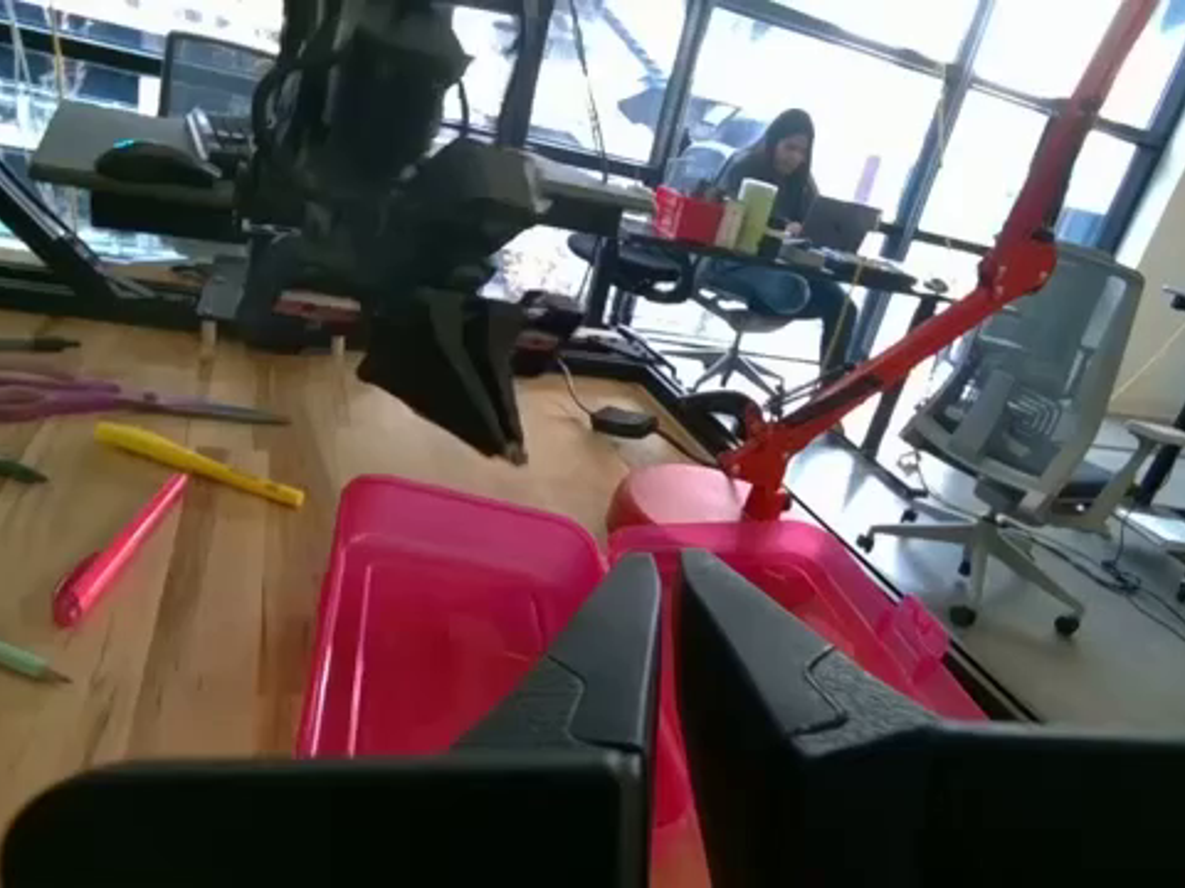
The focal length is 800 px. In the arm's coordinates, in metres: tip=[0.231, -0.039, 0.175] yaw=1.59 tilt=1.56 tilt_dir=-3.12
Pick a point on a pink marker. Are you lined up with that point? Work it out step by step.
Pink marker: pixel (92, 575)
Spot straight below the gripper: below the picture
Gap right in the picture ≈ -0.201 m
Gap up in the picture ≈ 0.215 m
Picture right, in the arm's axes = (cos(yaw), sin(yaw)) = (cos(1.59), sin(1.59)) = (-0.019, 1.000)
Picture up, in the arm's axes = (-sin(yaw), cos(yaw)) = (-1.000, -0.019)
Move = gap right * picture right + gap up * picture up = -0.201 * (-0.019, 1.000) + 0.215 * (-1.000, -0.019) = (-0.211, -0.205) m
Target = tip + move = (0.231, -0.039) + (-0.211, -0.205) = (0.020, -0.244) m
Length of the move = sqrt((-0.211)^2 + (-0.205)^2) = 0.294 m
Lined up (within 0.02 m)? 0.294 >= 0.02, so no
